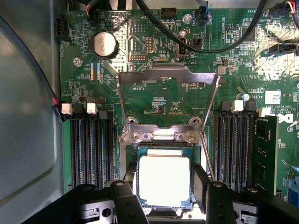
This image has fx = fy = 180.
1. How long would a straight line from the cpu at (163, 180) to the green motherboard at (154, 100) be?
Estimated: 6.9 centimetres.
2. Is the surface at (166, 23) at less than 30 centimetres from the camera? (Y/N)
Y.
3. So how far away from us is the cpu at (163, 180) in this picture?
I'd estimate 15.5 centimetres.
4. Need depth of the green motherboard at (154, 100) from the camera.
I'd estimate 16.1 centimetres.
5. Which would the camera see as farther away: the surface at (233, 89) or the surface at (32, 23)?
The surface at (233, 89), it's more distant.
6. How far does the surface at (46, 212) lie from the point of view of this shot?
Estimated at 7.5 centimetres.
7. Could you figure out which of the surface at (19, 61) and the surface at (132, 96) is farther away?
The surface at (132, 96), I'd say.
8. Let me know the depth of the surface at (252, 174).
The camera is 15.5 centimetres from the surface at (252, 174).
